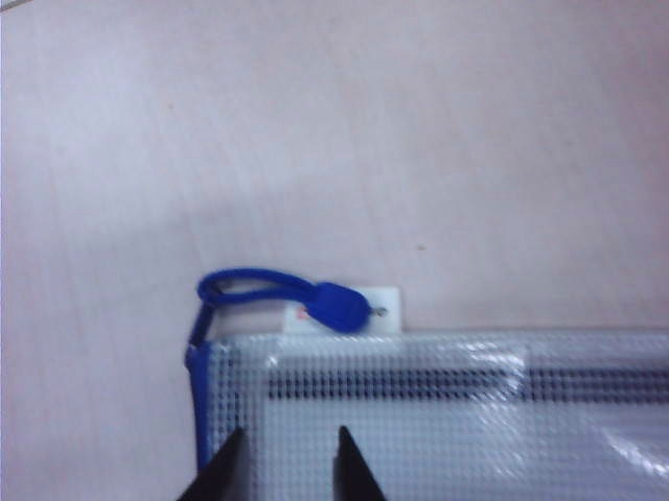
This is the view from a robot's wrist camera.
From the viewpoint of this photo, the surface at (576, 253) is 15.5 cm away.
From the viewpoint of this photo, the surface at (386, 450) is 15.3 cm away.
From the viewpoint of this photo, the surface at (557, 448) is 14.4 cm away.
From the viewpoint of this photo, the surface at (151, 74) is 20.3 cm away.
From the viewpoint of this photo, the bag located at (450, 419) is 15.2 cm away.
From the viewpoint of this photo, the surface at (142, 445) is 17.0 cm away.
